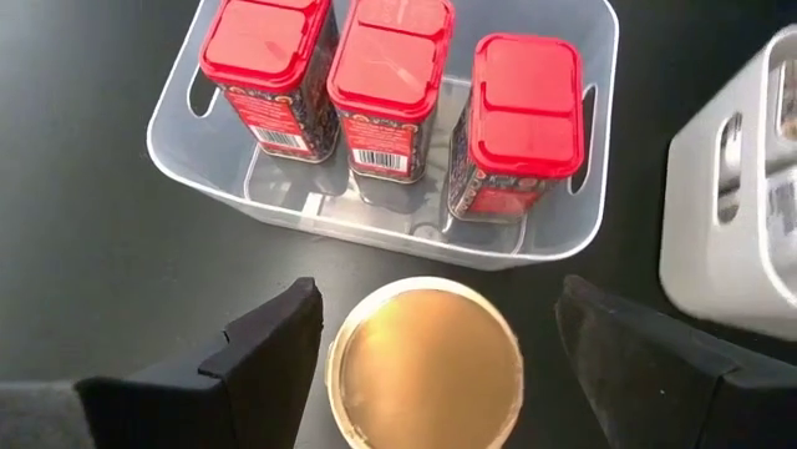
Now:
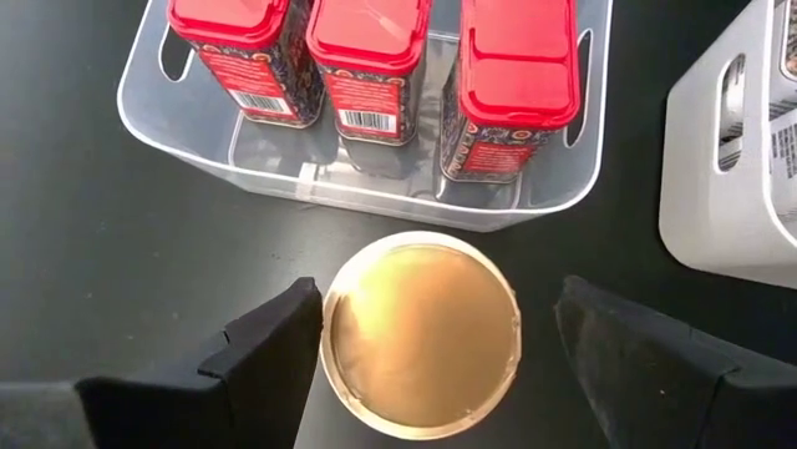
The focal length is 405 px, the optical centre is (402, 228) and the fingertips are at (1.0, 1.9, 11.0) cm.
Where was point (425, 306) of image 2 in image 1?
[429, 351]
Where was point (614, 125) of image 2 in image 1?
[617, 171]
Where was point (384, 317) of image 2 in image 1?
[389, 359]
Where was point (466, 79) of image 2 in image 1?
[476, 129]
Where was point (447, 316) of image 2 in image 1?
[451, 359]
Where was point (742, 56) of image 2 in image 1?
[739, 115]
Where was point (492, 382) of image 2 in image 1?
[494, 428]
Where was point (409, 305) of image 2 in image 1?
[414, 348]
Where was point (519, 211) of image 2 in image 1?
[523, 256]
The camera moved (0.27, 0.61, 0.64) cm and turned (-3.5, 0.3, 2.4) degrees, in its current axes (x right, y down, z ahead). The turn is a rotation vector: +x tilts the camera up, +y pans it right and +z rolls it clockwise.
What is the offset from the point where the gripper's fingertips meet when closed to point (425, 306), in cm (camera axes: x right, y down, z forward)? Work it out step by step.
Match in image 1: (429, 351)
Lens distortion: small, but the shift is too small to rely on once the turn is undone
Estimated depth ≈ 11.6 cm
Right of the camera = (x - centre x) * depth / focal length = (425 - 402) * 11.6 / 405 = 0.7 cm
Down from the camera = (y - centre y) * depth / focal length = (306 - 228) * 11.6 / 405 = 2.2 cm
From the fingertips = (right, down, depth) - fingertips = (0.7, 2.2, 11.6) - (1.0, 1.9, 11.0) = (-0.3, 0.3, 0.6) cm
Would the fingertips close on that exact spot? yes
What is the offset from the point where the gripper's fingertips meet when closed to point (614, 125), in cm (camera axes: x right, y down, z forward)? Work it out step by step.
Match in image 1: (617, 171)
Lens distortion: small
Corrected for the turn = (617, 171) rotated by (3.5, -0.3, -2.4) degrees = (614, 137)
Shift in y = 137 - 125 = 12 px
Pixels from centre = 137 - 228 = -91 px
Depth = (focal length * move down - pixels from centre * move ahead) / shift = (405 * 0.61 - (-91) * 0.64) / 12 = (247.05 - (-58.24)) / 12 = 305.29 / 12 = 25.4 cm
Right of the camera ≈ 13.5 cm
Down from the camera ≈ -6.5 cm
From the fingertips = (right, down, depth) - fingertips = (13.5, -6.5, 25.4) - (1.0, 1.9, 11.0) = (12.5, -8.4, 14.4) cm
Would the fingertips close on that exact spot? no
